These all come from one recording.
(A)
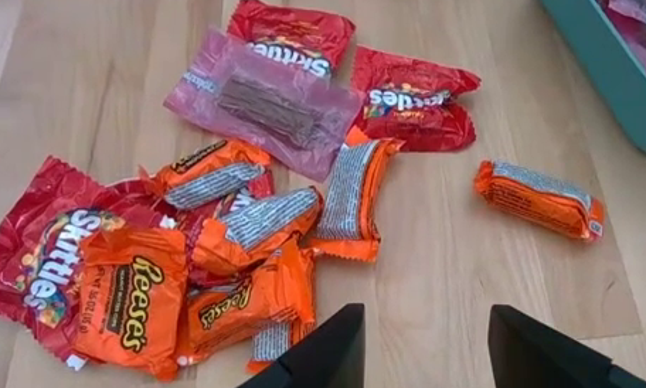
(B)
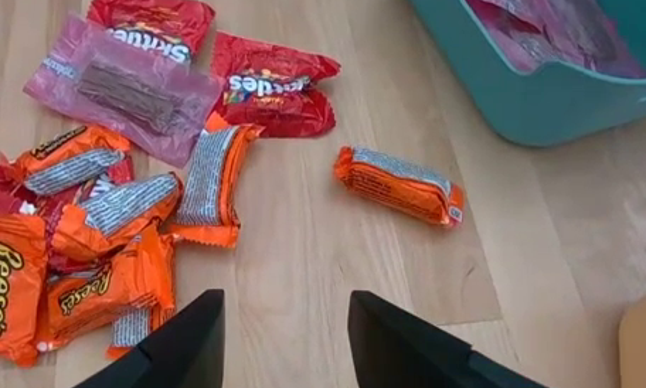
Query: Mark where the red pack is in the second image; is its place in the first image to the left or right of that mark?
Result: right
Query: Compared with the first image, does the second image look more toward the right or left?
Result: right
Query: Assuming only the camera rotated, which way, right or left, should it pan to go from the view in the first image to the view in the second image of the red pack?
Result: right
